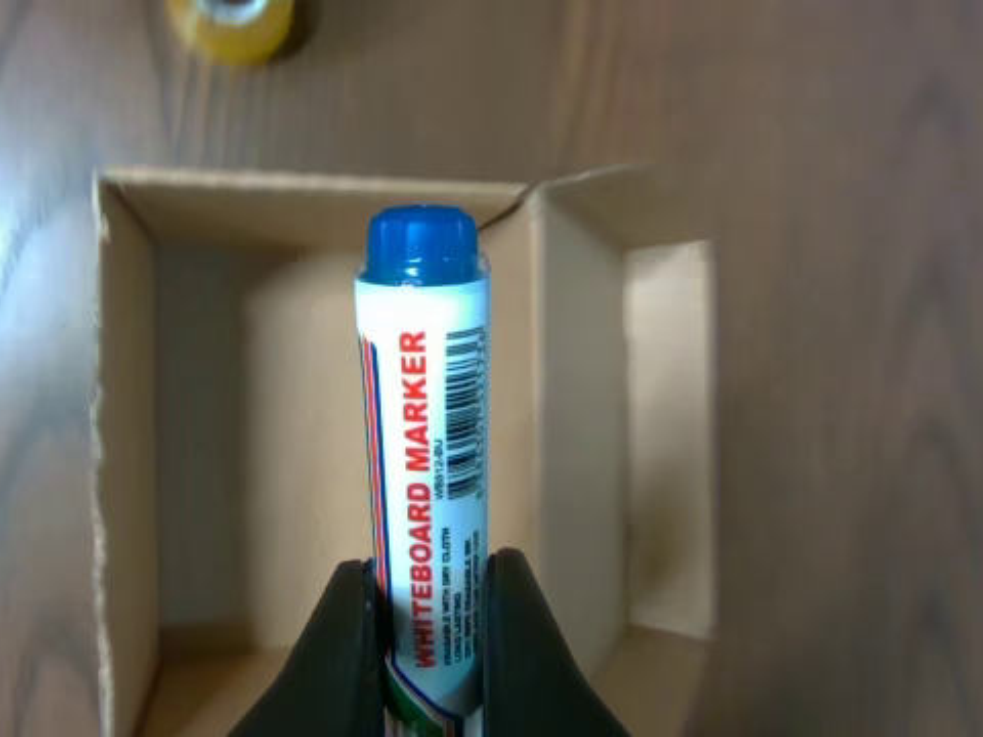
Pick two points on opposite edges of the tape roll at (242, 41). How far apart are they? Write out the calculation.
Physical size: about 4.6 cm
Opposite edges: (179, 32), (287, 32)
Size in the image = 287 - 179 = 108 px
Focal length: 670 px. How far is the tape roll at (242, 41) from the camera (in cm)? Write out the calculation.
Depth = focal length * physical size / size in the image = 670 * 4.6 / 108 = 28.5 cm
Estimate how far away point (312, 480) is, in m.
0.30
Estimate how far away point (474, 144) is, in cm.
32.4
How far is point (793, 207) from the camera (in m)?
0.37
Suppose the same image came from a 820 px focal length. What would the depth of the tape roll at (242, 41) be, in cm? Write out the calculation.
Depth = focal length * physical size / size in the image = 820 * 4.6 / 108 = 34.9 cm
